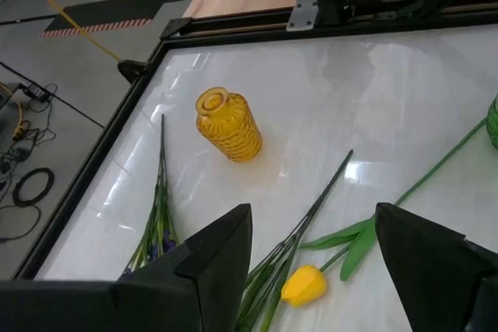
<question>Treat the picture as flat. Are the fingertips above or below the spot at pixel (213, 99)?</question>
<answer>below</answer>
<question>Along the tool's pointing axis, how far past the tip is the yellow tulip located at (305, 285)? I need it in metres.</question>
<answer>0.144 m</answer>
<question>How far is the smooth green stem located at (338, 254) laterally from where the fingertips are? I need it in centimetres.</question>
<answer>right by 4.8 cm</answer>
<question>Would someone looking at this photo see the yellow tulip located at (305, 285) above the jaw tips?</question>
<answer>no</answer>
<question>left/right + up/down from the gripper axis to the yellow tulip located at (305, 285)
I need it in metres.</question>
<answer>right by 0.010 m, down by 0.156 m</answer>
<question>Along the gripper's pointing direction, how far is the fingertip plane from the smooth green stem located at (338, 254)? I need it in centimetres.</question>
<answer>17.5 cm</answer>
